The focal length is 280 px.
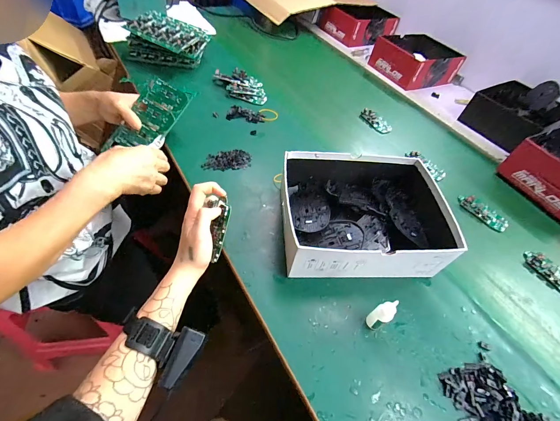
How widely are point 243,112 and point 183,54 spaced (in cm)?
21.8

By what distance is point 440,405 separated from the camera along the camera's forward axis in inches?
13.57

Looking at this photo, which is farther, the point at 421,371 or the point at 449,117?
the point at 449,117

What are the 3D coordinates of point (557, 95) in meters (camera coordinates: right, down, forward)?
(0.721, -0.299, 0.731)

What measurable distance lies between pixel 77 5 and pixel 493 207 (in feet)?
5.06

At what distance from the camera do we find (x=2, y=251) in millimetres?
346

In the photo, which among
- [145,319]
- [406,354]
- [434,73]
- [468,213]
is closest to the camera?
[145,319]

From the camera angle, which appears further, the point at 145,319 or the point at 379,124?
the point at 379,124

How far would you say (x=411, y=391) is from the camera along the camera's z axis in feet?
1.16

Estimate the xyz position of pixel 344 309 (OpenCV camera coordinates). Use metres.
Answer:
(0.093, 0.142, 0.405)

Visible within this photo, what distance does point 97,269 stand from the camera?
1.875 ft

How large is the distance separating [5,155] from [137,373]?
340 mm

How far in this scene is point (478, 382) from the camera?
0.36 metres

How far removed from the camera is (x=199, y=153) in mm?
565

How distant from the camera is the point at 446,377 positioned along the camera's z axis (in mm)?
362

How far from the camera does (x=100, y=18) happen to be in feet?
2.92

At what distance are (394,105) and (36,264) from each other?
90.9cm

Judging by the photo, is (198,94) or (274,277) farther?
(198,94)

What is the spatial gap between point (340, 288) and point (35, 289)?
55.2 centimetres

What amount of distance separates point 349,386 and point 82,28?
152.6 cm

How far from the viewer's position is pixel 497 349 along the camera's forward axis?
39.6 cm

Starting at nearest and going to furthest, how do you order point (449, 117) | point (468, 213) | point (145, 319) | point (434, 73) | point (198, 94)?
point (145, 319) < point (468, 213) < point (198, 94) < point (449, 117) < point (434, 73)

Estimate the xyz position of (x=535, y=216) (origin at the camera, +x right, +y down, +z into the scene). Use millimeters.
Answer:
(539, 13, 592)
